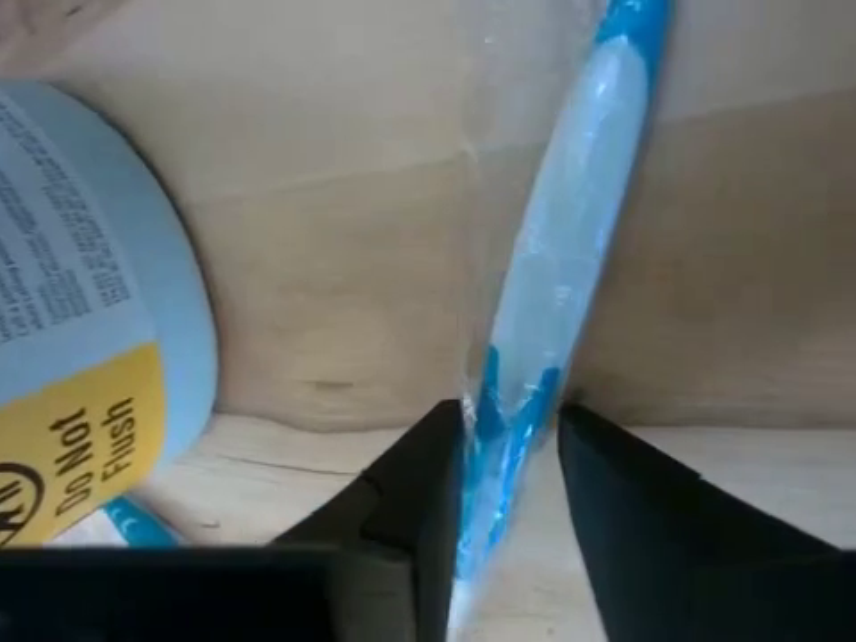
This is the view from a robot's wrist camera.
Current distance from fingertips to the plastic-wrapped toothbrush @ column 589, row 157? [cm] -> 5.2 cm
